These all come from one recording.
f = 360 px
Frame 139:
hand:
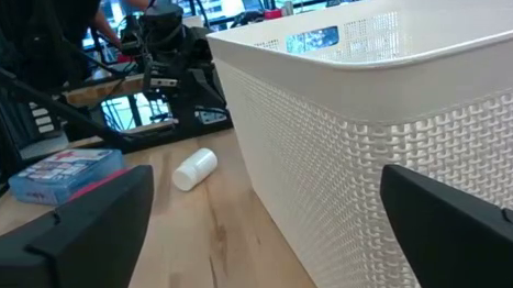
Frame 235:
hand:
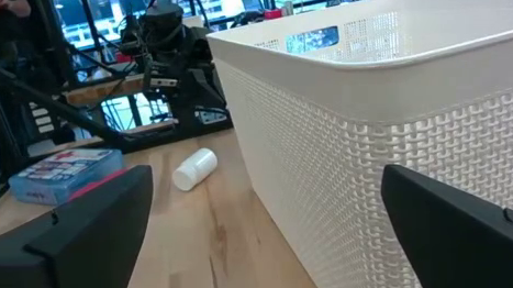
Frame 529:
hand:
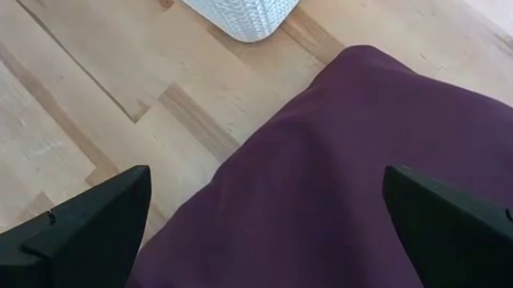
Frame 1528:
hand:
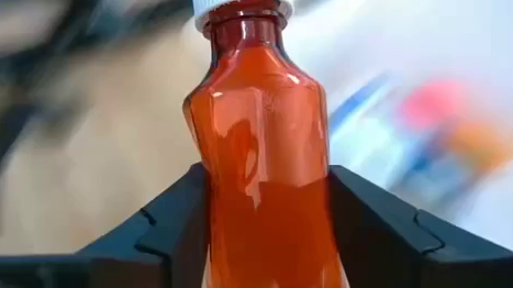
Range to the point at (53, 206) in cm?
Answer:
39 cm
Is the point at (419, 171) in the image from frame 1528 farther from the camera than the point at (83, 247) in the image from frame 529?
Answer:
yes
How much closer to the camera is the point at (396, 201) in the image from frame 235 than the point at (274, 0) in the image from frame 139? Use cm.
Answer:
410 cm
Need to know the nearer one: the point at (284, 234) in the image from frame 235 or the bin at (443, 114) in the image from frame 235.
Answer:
the bin at (443, 114) in the image from frame 235
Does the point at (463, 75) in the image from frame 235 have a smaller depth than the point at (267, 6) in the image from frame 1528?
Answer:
no
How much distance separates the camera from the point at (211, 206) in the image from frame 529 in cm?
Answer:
22 cm
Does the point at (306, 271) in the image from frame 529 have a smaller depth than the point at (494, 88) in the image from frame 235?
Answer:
no
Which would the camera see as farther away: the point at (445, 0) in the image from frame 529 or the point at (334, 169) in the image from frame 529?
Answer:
the point at (445, 0) in the image from frame 529
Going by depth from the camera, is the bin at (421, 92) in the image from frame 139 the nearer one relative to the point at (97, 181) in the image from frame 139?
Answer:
yes
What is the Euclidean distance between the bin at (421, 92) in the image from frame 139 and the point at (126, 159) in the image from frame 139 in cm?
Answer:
67 cm
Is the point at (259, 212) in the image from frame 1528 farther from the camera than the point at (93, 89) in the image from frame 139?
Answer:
no
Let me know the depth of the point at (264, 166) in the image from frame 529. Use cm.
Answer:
21 cm
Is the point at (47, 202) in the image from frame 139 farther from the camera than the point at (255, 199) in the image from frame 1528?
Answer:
yes
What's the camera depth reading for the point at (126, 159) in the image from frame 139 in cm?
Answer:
72 cm
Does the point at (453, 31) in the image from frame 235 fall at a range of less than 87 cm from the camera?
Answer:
yes
